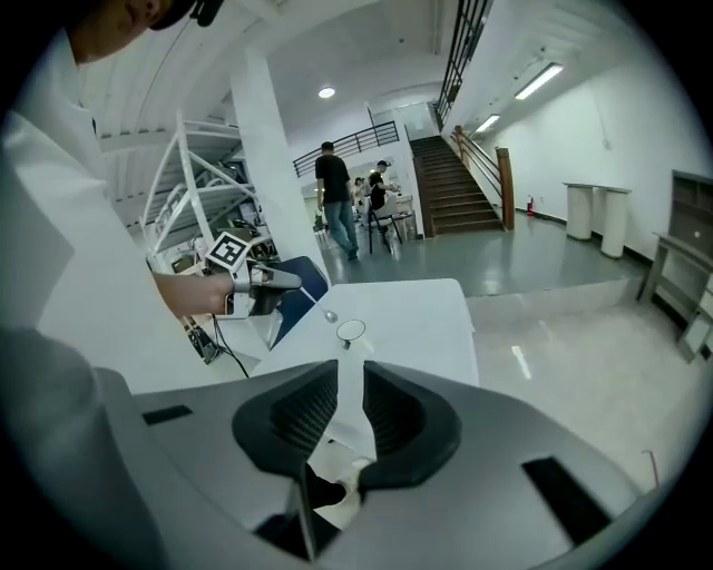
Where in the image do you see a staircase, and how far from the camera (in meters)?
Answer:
455,187, 3.2 metres
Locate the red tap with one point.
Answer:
I can't find the red tap in this picture.
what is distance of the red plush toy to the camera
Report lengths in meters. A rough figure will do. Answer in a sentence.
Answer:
No red plush toy in view, so I can't say.
